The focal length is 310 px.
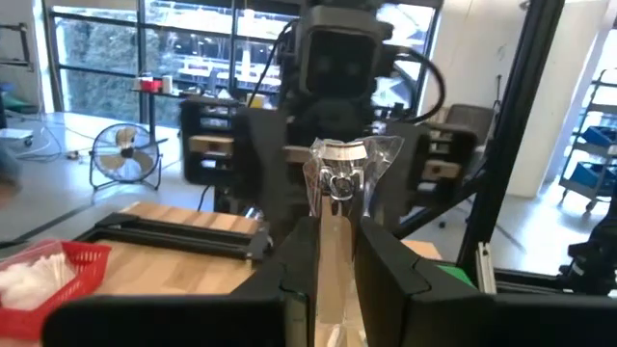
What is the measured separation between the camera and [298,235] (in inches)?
3.44

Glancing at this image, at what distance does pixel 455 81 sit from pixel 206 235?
12.858ft

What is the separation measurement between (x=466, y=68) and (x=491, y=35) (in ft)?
1.46

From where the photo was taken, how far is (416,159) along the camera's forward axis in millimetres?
188

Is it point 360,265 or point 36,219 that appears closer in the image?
point 360,265

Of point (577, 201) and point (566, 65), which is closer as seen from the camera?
point (566, 65)

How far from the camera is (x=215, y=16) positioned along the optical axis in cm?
406.6

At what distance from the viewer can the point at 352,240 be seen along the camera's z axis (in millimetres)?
104

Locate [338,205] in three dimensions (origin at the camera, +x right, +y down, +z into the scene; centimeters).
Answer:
(0.9, 1.0, 10.2)

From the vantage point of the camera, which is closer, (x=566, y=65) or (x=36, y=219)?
(x=36, y=219)

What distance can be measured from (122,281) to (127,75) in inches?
186.33

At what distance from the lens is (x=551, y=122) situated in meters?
3.58

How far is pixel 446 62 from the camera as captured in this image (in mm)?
3752

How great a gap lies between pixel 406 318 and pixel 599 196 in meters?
4.80

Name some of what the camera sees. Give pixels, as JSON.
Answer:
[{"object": "clear-wrapped toothbrush", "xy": [336, 208]}]

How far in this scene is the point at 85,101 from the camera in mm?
4511

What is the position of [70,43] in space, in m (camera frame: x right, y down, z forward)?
(-3.351, -1.856, 4.319)

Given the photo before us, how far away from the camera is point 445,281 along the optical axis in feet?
0.20
